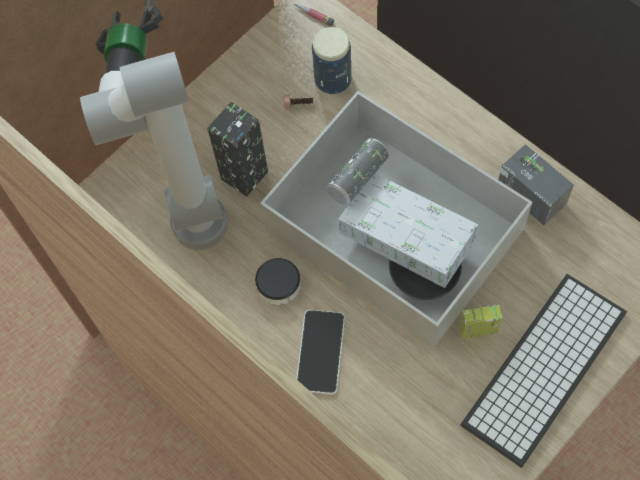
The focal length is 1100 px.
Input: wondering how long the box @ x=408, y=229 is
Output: 0.8 feet
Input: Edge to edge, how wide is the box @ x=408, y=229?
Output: 0.4 feet
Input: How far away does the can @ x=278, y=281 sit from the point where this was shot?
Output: 6.8 feet
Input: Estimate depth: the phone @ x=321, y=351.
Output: 6.7 feet
